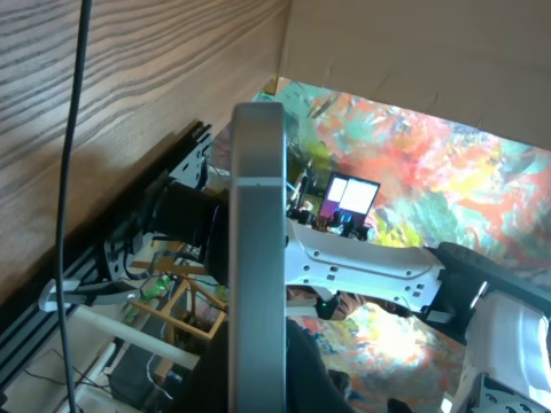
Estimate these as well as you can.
Looking through the camera, the spot at (140,122) is about 37.3 cm away.
The camera sees the spot at (394,186) at a depth of 233.1 cm.
The range from the camera to the spot at (518,298) is 38.7 cm.
The distance between the lens and the spot at (541,110) is 72.2 cm.
Between the spot at (165,23) and the spot at (0,344), the nearer to the camera turns out to be the spot at (0,344).
The distance separating the spot at (140,122) and the spot at (541,110) is roughly 73.6 cm.
